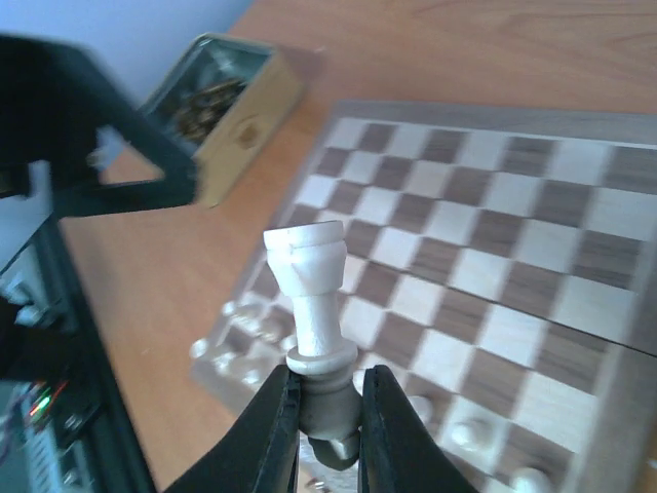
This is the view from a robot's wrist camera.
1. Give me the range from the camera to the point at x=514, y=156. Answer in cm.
27.3 cm
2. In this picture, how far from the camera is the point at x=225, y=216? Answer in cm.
43.1 cm
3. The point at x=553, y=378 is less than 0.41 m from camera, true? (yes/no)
yes
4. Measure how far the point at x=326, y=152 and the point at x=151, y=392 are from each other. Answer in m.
0.278 m
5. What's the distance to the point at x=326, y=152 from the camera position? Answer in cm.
36.2 cm
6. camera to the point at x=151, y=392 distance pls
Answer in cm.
37.7 cm
